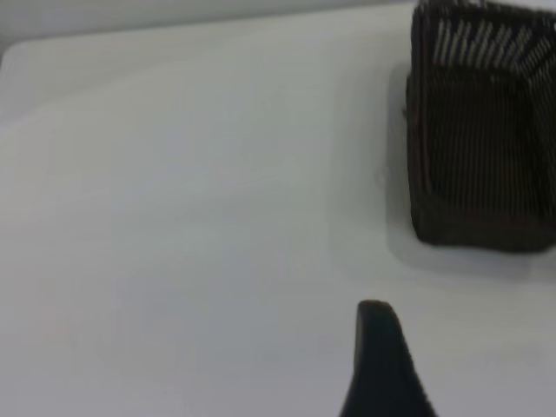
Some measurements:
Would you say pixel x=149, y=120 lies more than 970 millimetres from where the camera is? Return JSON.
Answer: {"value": false}
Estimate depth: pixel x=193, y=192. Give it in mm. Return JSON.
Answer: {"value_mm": 618}
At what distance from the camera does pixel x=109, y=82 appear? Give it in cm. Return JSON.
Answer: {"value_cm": 71.1}
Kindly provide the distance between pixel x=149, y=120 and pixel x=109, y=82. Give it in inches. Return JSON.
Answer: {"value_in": 3.5}
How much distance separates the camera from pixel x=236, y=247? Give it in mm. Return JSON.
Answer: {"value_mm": 581}
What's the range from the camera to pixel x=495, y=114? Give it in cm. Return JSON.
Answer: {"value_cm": 65.0}
